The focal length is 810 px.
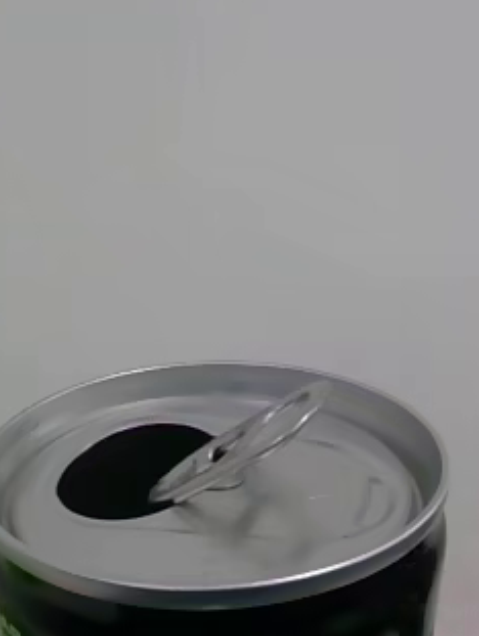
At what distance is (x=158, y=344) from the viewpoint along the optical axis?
0.364 metres

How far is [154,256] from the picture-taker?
1.178 feet

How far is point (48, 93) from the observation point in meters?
0.332

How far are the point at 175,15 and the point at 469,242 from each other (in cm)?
19.3

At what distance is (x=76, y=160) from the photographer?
340 mm

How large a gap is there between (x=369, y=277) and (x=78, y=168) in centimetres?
15.6

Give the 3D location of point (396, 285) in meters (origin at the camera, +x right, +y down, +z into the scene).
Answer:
(0.081, -0.016, 0.420)

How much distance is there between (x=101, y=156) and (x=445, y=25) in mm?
194

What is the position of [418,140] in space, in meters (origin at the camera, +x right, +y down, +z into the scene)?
(0.090, -0.088, 0.417)

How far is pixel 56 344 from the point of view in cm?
34.3

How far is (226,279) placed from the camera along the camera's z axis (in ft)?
1.235

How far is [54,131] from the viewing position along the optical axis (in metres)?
0.334

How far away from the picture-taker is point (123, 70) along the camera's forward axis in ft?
1.135

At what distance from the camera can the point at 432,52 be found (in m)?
0.416

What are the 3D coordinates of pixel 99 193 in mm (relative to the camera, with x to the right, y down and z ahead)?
(-59, -51, 345)

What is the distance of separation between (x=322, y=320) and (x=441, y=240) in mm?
81
